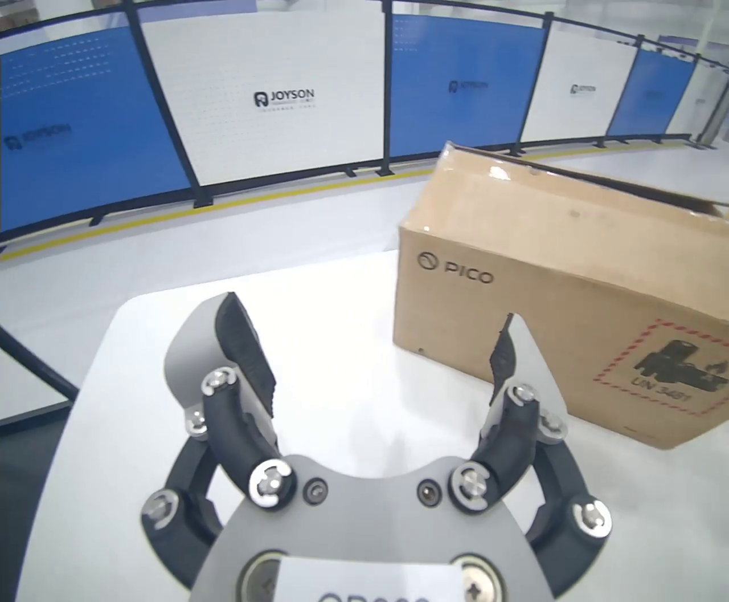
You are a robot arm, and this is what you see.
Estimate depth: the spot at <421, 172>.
It's about 232.1 cm away.
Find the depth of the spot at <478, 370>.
29.7 cm.
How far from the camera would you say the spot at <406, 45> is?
It's about 178.6 cm away.
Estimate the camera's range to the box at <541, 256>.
19.5 cm or so.
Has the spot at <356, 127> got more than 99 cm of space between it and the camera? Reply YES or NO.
YES
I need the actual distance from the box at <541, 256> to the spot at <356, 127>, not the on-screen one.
approx 228.9 cm
